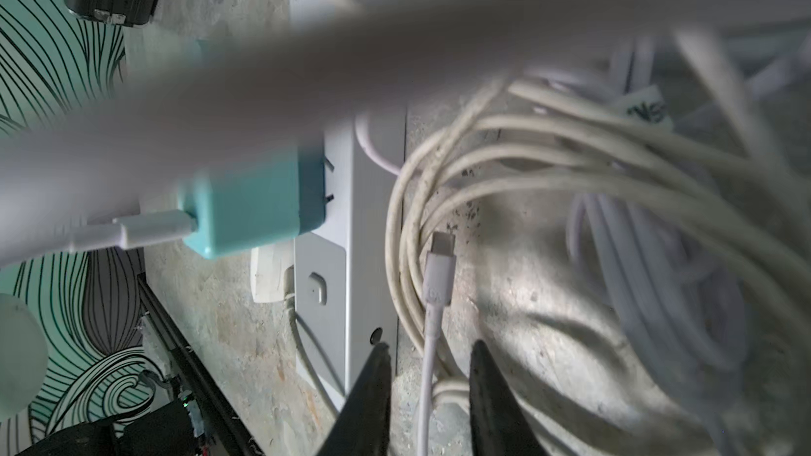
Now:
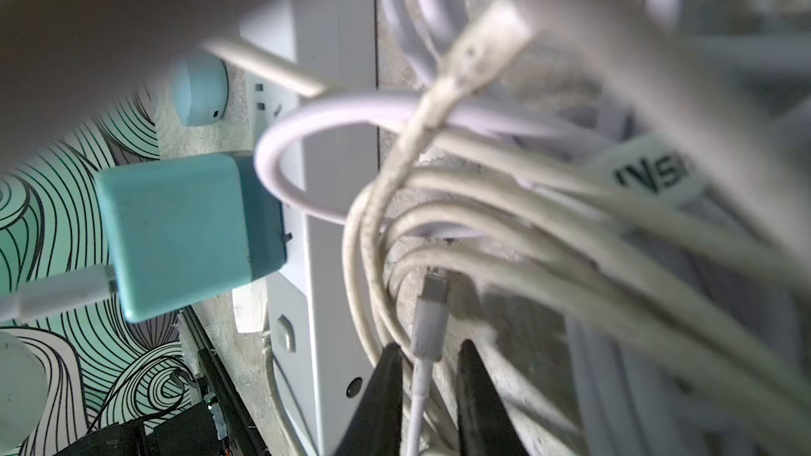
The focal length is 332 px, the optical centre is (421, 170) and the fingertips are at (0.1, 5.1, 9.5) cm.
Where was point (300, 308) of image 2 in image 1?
[336, 261]
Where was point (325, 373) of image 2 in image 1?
[357, 317]
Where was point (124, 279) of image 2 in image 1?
[207, 217]
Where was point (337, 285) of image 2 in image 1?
[378, 233]
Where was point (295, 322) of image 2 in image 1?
[329, 275]
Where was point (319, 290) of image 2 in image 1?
[358, 239]
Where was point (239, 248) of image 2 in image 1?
[291, 203]
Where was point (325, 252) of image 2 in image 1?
[369, 205]
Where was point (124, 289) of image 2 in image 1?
[205, 227]
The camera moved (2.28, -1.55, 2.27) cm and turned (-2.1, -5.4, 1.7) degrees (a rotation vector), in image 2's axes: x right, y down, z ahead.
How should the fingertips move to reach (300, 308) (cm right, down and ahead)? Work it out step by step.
In image 1: (336, 261)
Lens distortion: small
Without the rotation = (336, 261) rotated by (2.1, 5.4, -1.7) degrees = (372, 248)
Shift in x = 372 - 300 = 72 px
Pixels from centre = 372 - 421 = -49 px
Depth = (focal length * move right - pixels from centre * move ahead) / shift = (332 * 2.28 - (-49) * 2.27) / 72 = (756.96 - (-111.23)) / 72 = 868.19 / 72 = 12.1 cm
Right of the camera ≈ -4.4 cm
Down from the camera ≈ 4.7 cm
Offset = (right, down, depth) - fingertips = (-4.4, 4.7, 12.1) - (0.1, 5.1, 9.5) = (-4.5, -0.4, 2.6) cm
If I closed now, would that point be between the fingertips? no
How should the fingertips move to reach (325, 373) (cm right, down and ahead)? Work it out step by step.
In image 1: (357, 317)
Lens distortion: small
Without the rotation = (357, 317) rotated by (2.1, 5.4, -1.7) degrees = (394, 302)
Shift in y = 302 - 373 = -71 px
Pixels from centre = 302 - 170 = 132 px
Depth = (focal length * move down - pixels from centre * move ahead) / shift = (332 * (-1.55) - 132 * 2.27) / (-71) = (-514.6 - 299.64) / (-71) = -814.24 / (-71) = 11.5 cm
Right of the camera ≈ -3.3 cm
Down from the camera ≈ 6.6 cm
Offset = (right, down, depth) - fingertips = (-3.3, 6.6, 11.5) - (0.1, 5.1, 9.5) = (-3.4, 1.5, 2.0) cm
If I closed now, would that point be between the fingertips? no
